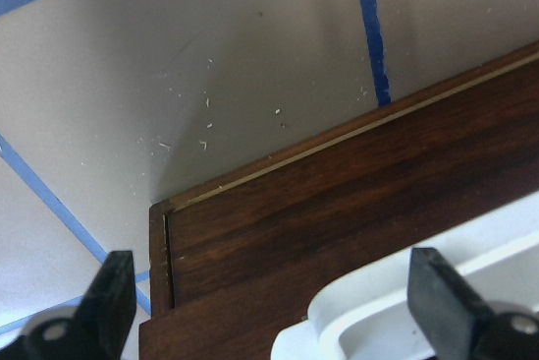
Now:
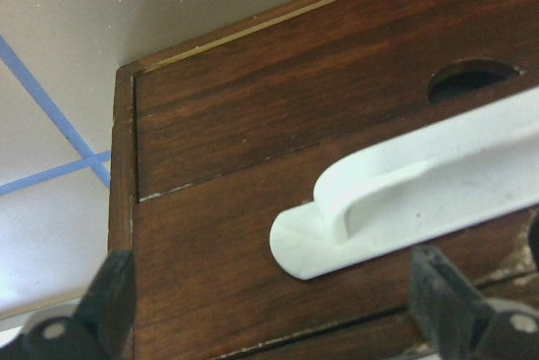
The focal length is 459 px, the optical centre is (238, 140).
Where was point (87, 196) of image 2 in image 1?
hidden
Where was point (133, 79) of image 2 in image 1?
[164, 218]
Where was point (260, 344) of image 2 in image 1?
out of view
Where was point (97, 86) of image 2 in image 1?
[132, 221]
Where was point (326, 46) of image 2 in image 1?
[335, 189]
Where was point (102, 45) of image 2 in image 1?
[136, 189]
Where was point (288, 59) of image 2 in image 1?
[302, 201]
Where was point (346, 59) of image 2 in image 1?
[353, 203]
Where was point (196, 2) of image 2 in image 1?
[218, 149]
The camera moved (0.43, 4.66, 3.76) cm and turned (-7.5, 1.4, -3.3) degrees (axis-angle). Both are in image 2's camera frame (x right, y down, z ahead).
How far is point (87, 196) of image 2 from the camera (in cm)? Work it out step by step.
Same point in image 1: hidden, so can't triangulate
Depth by eye ≈ 38.3 cm
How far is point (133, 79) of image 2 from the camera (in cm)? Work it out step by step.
Same point in image 1: (164, 218)
Lens distortion: small
With the camera's turn undone = (164, 218) rotated by (7.5, -1.4, 3.3) degrees = (151, 153)
Shift in y = 153 - 79 = 74 px
Pixels from centre = 153 - 140 = 13 px
Depth = (focal length · move down - pixels from centre · move ahead) / shift = (459 · 4.66 - 13 · 3.76) / 74 = (2138.94 - 48.88) / 74 = 2090.06 / 74 = 28.2 cm
